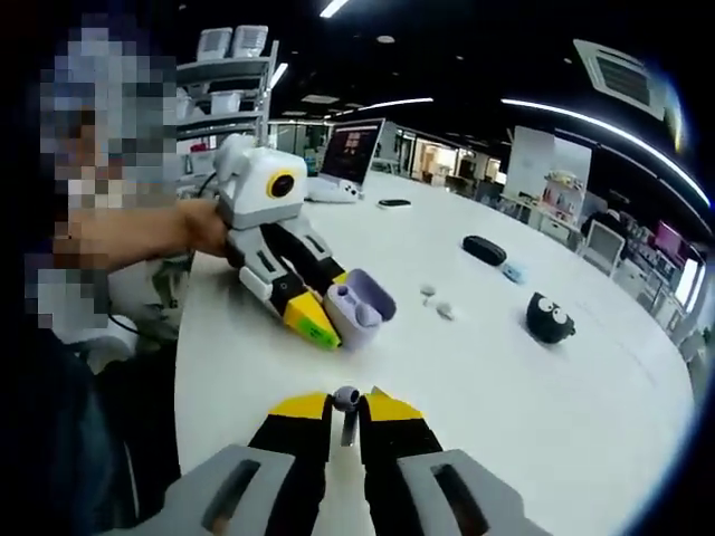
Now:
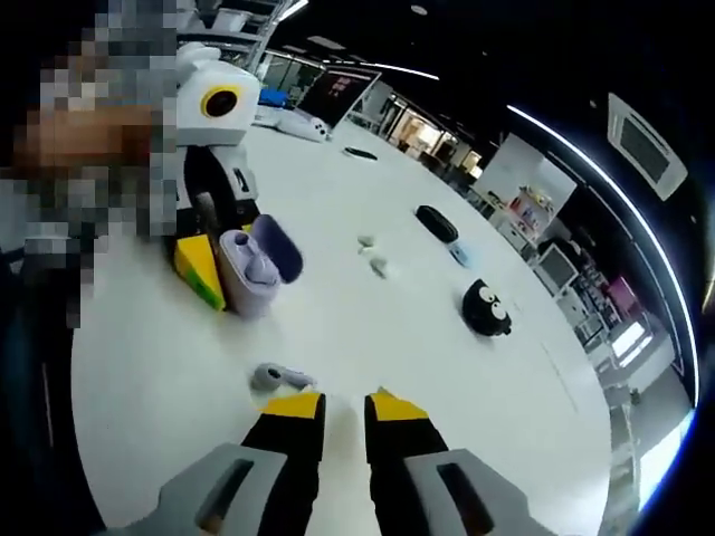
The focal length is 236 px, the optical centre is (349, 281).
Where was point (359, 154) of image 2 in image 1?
[393, 204]
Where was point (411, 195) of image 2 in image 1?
[452, 228]
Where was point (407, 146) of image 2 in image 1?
[430, 176]
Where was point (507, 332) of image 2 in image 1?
[572, 332]
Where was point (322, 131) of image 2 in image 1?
[352, 191]
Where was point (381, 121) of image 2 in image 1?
[398, 159]
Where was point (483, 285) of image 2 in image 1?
[540, 297]
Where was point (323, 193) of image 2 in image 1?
[376, 254]
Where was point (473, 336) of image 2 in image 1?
[542, 348]
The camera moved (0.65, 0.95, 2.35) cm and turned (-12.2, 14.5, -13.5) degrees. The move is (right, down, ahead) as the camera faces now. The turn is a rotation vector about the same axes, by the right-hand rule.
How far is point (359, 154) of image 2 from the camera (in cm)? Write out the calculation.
Same point in image 1: (393, 204)
Lens distortion: too large to triangulate
Estimated depth ≈ 54.3 cm
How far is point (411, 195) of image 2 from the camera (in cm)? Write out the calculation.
Same point in image 1: (452, 228)
Lens distortion: too large to triangulate
Estimated depth ≈ 50.6 cm
